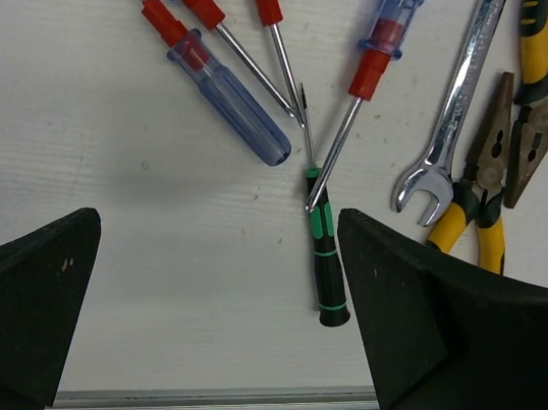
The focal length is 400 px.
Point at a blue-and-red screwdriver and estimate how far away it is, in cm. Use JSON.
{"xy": [215, 80], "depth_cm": 19.5}
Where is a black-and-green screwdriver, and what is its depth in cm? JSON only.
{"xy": [328, 272], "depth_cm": 23.4}
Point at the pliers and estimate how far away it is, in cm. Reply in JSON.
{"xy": [478, 200], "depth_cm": 23.9}
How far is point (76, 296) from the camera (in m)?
0.129
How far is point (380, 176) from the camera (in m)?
0.237
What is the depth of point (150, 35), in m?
0.198
